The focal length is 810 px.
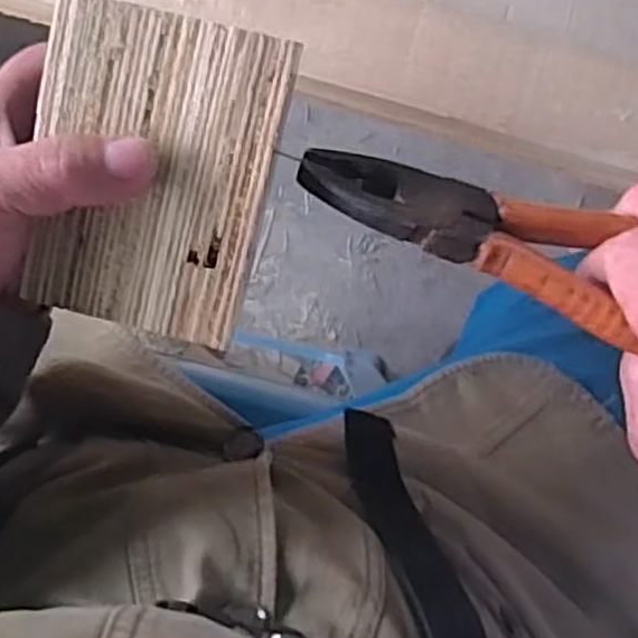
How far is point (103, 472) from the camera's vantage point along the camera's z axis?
0.389 metres

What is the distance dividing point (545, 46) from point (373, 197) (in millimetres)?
187

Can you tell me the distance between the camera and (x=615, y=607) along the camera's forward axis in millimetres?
495

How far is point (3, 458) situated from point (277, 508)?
0.525ft

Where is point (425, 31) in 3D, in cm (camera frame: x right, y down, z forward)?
(5.4, -15.3, 42.1)

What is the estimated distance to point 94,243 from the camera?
298mm

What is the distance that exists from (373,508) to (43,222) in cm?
20.2

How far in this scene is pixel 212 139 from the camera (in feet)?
0.935

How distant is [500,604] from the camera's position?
0.399m

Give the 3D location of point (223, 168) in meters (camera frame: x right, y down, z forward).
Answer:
(-0.036, -0.056, 0.289)

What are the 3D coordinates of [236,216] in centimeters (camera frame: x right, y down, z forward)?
(-3.1, -3.9, 29.5)

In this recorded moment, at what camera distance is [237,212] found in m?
0.294

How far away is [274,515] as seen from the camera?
1.148 ft

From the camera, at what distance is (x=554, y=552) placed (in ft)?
1.570

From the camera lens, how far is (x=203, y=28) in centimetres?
27.2
